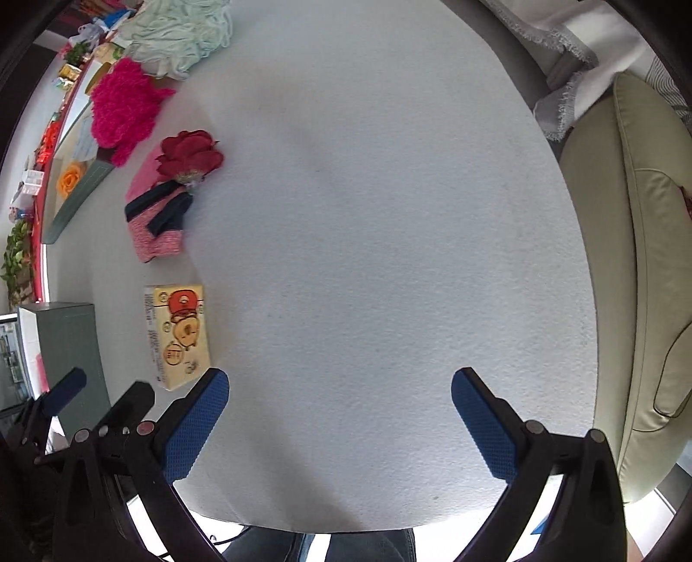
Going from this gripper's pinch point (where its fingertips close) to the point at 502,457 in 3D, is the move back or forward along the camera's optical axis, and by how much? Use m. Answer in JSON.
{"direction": "back", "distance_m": 0.070}

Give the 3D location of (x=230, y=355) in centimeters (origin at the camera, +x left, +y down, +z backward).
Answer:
(9.3, 5.2, -21.0)

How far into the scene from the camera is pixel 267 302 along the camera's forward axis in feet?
0.657

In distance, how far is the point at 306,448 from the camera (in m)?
0.203

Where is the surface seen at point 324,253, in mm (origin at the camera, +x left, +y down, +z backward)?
(11, -29, -190)

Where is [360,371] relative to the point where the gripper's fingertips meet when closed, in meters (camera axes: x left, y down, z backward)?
(-0.015, 0.020, -0.061)

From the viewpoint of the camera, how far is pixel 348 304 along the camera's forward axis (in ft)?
0.619

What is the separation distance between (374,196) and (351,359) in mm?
119

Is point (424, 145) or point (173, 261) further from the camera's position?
point (173, 261)

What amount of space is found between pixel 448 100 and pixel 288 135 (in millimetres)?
138

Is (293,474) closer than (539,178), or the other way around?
(539,178)

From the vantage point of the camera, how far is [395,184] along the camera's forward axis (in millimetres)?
177

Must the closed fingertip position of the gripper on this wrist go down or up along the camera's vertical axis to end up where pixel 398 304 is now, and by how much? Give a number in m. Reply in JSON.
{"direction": "up", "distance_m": 0.030}

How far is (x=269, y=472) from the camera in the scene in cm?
21.3

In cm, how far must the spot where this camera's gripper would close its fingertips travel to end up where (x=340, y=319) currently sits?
6.4

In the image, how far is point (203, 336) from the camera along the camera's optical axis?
0.202 meters

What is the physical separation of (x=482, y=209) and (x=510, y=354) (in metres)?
0.110

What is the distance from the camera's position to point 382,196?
0.180 meters

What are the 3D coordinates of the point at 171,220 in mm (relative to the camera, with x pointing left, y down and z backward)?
(132, -59, -175)

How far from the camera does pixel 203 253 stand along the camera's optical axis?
0.686 feet

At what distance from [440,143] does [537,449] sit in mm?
199

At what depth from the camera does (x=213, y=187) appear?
204 millimetres

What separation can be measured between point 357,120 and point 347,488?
0.319 meters

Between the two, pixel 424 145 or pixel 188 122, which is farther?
pixel 188 122
